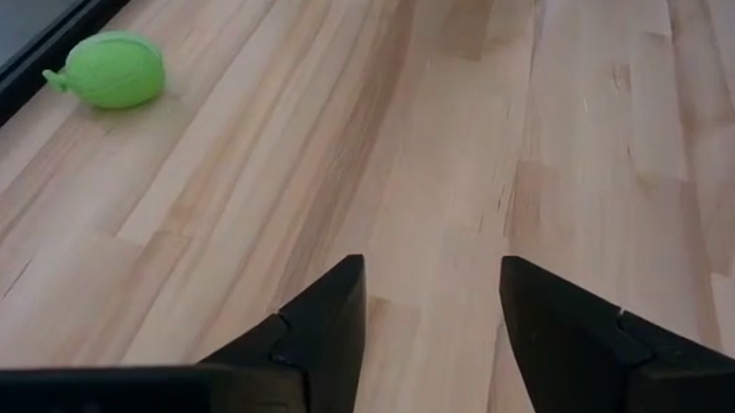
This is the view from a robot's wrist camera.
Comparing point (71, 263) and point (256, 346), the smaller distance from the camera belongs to point (256, 346).
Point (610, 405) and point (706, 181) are 0.365 m apart.
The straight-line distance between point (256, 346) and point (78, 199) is 0.315 m.
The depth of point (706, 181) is 0.336 m.
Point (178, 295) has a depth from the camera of 0.283 m.
